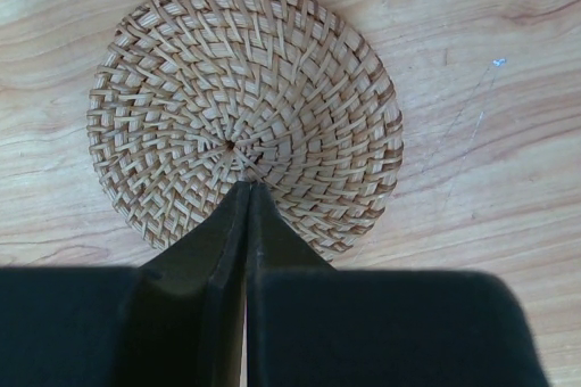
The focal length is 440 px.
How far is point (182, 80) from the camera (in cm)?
14.2
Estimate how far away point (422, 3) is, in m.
0.13
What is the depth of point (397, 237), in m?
0.16
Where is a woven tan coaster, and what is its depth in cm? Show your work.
Position in the image: (231, 81)
Opposite edges: (91, 105), (400, 128)
Span in the image = sqrt((400 - 91)^2 + (128 - 105)^2) = 310 px
Physical span: about 10.2 cm
Depth = focal length * physical span / span in the image = 440 * 10.2 / 310 = 14.5 cm
